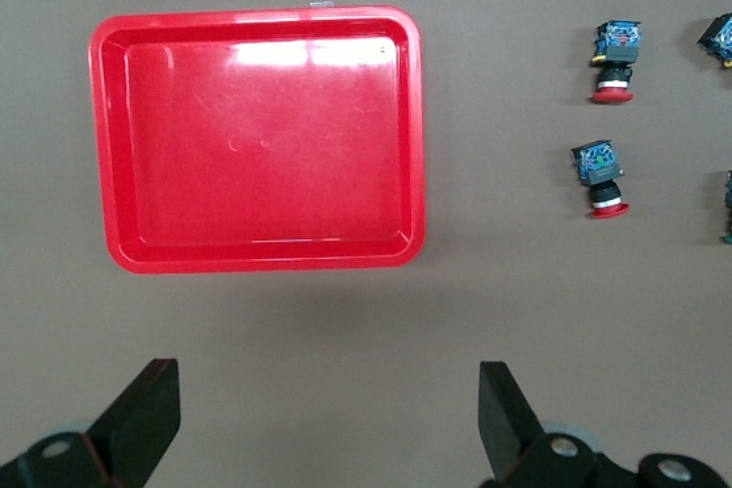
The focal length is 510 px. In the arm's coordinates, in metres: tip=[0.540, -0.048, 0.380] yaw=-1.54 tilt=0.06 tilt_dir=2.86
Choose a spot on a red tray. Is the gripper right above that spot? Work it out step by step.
Red tray: pixel (262, 141)
Spot straight below the gripper: (360, 185)
Offset right in the image ≈ -0.104 m
Offset up in the image ≈ 0.049 m
Image right, in the arm's axes = (cos(yaw), sin(yaw)) = (cos(-1.54), sin(-1.54)) = (0.031, -1.000)
Image up, in the arm's axes = (-sin(yaw), cos(yaw)) = (1.000, 0.031)
Move = offset right × image right + offset up × image up = -0.104 × (0.031, -1.000) + 0.049 × (1.000, 0.031) = (0.046, 0.106) m
Target = tip + move = (0.540, -0.048) + (0.046, 0.106) = (0.586, 0.058) m
Length of the move = √(0.046² + 0.106²) = 0.116 m
Lined up (within 0.02 m)? 0.116 ≥ 0.02, so no
